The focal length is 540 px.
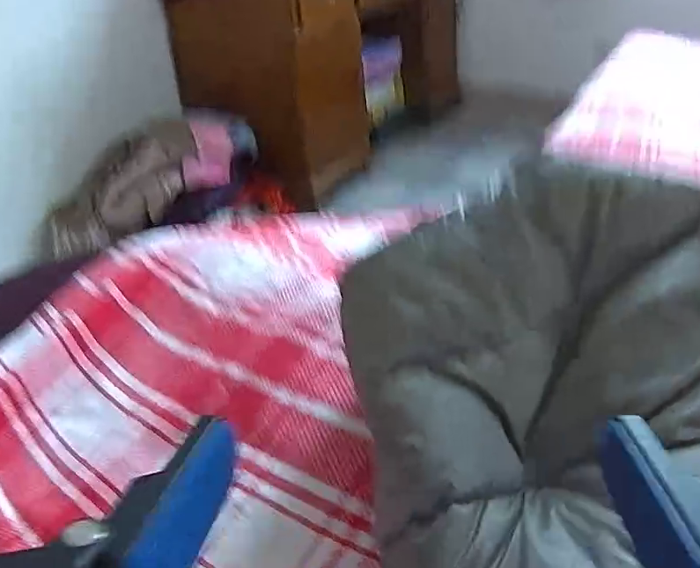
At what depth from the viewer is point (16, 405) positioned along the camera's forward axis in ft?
1.062

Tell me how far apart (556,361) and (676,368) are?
47mm

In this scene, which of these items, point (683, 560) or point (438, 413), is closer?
point (683, 560)

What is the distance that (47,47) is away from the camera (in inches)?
51.67

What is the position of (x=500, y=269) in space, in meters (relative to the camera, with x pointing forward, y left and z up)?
(0.210, -0.060, 0.006)

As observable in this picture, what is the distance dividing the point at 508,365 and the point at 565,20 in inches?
89.76

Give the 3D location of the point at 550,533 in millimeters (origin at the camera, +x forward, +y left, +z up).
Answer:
(144, -59, -76)

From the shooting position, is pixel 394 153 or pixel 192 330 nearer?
pixel 192 330

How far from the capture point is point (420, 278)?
218 millimetres

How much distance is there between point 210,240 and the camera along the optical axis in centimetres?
47.2

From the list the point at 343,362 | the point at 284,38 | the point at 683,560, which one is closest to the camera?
the point at 683,560

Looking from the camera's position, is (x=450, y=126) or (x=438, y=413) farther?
(x=450, y=126)

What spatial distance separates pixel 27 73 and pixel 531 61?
6.499ft

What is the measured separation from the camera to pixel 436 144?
2.080 m

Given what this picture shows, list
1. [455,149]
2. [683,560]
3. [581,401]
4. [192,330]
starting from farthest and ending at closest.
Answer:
1. [455,149]
2. [192,330]
3. [581,401]
4. [683,560]

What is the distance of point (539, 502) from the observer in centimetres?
15.6

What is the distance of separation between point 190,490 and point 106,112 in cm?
174.9

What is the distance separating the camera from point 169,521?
8.3 cm

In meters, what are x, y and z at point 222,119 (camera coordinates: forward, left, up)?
(1.634, 0.412, 0.515)

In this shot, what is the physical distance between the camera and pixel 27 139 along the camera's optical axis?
53.28 inches

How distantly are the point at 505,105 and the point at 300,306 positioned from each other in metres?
2.266

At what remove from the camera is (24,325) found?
1.324 ft

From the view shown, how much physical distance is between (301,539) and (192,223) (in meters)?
1.376
